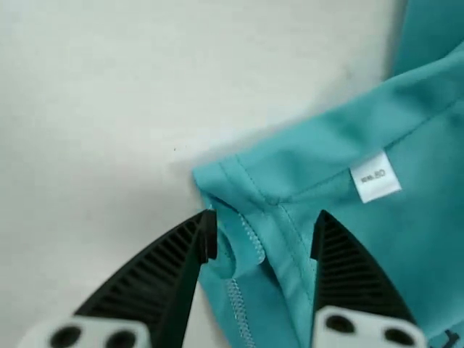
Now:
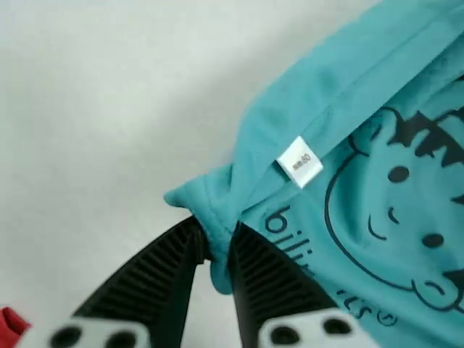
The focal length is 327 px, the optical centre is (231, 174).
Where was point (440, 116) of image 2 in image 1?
out of view
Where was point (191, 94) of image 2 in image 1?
out of view
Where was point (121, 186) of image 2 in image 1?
out of view
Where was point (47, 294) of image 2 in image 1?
out of view
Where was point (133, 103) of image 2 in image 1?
out of view
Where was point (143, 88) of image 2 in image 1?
out of view
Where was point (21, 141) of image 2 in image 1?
out of view
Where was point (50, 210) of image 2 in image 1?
out of view
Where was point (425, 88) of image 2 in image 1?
out of view
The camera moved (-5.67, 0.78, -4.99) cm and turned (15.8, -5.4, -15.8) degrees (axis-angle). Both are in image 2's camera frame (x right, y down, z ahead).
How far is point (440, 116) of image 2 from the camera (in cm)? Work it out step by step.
Same point in image 1: out of view, so can't triangulate
Estimated depth ≈ 18.1 cm
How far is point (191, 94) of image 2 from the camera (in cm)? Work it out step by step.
Same point in image 1: out of view, so can't triangulate
Estimated depth ≈ 19.9 cm
